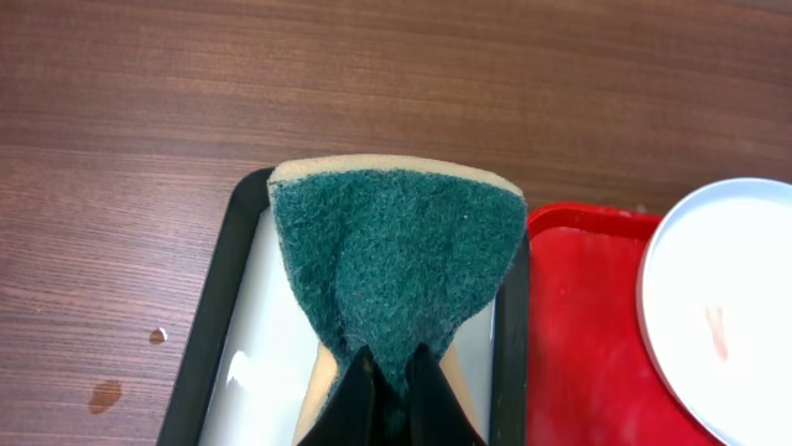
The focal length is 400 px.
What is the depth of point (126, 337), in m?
0.252
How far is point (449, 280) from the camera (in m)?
0.092
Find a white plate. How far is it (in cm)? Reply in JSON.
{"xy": [715, 273], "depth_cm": 29.0}
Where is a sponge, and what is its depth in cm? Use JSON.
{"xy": [400, 227], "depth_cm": 8.6}
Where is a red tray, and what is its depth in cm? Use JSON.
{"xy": [600, 400], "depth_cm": 25.7}
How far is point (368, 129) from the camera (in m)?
0.320
